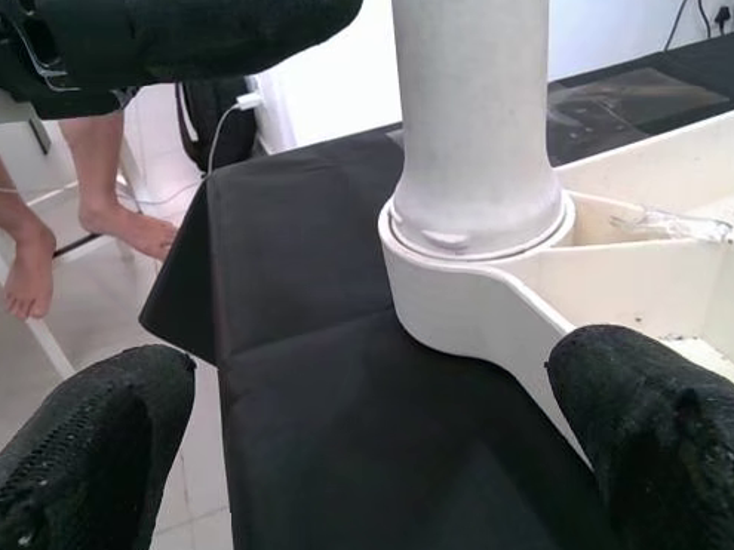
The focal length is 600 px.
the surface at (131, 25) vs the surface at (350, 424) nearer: surface at (131, 25)
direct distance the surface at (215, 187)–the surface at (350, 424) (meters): 0.304
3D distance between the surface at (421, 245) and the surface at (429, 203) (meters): 0.018
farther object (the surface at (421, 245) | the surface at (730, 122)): surface at (730, 122)
